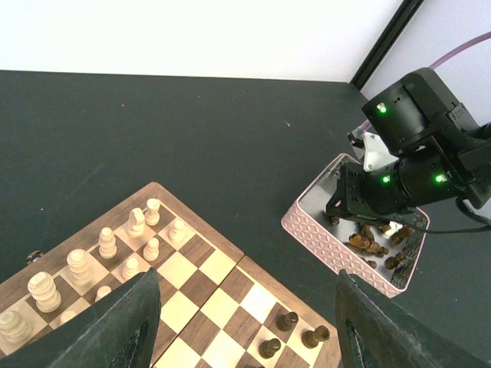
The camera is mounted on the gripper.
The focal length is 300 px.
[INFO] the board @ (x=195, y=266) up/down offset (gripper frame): 143 millimetres down.
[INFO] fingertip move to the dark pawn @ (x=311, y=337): 61 millimetres right, then 192 millimetres down, then 131 millimetres forward.
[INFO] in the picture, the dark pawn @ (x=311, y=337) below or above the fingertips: Below.
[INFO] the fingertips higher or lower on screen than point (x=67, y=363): Higher.
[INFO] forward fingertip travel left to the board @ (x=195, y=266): 177 millimetres.
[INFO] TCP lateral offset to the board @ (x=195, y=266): 57 millimetres left.
